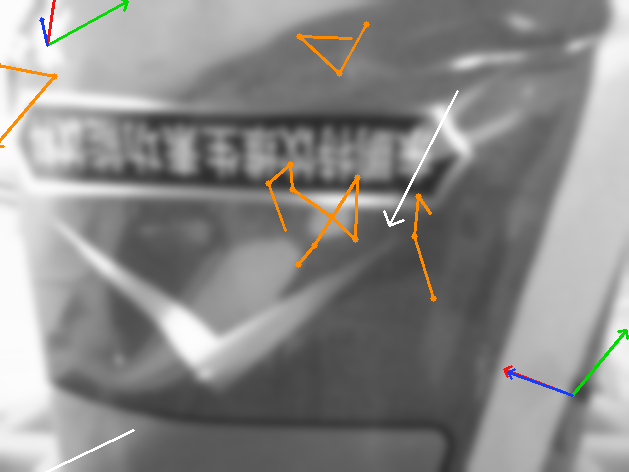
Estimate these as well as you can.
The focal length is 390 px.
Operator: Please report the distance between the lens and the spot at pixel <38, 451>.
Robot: 5.8 cm
